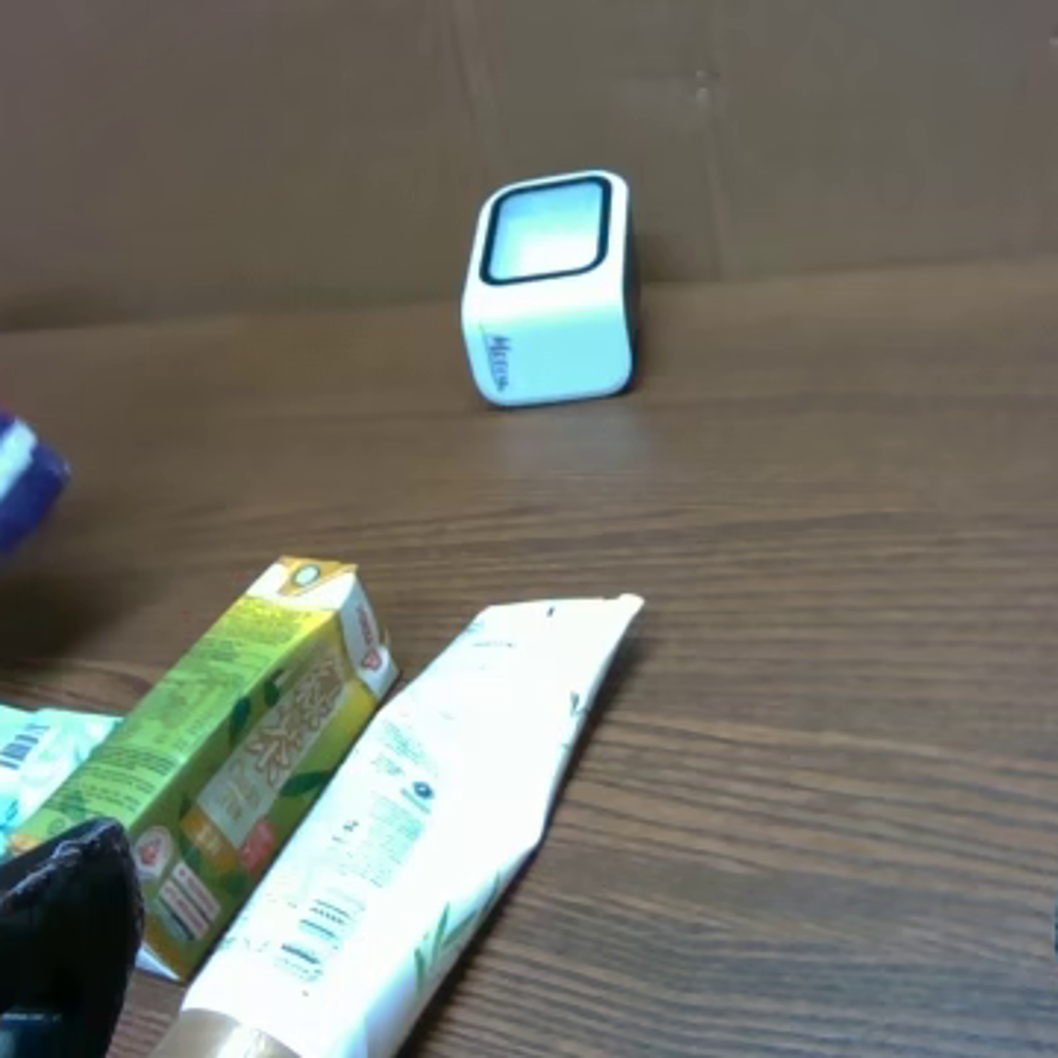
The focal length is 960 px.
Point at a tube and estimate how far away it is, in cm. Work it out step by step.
Location: (415, 839)
Endpoints: (333, 783), (497, 897)
Apparent size = sqrt((497 - 333)^2 + (897 - 783)^2) = 200 px
Actual size ≈ 5.8 cm
Depth = focal length * actual size / apparent size = 960 * 5.8 / 200 = 27.8 cm
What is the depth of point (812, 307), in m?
0.570
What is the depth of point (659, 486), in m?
0.448
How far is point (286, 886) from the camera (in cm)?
24.8
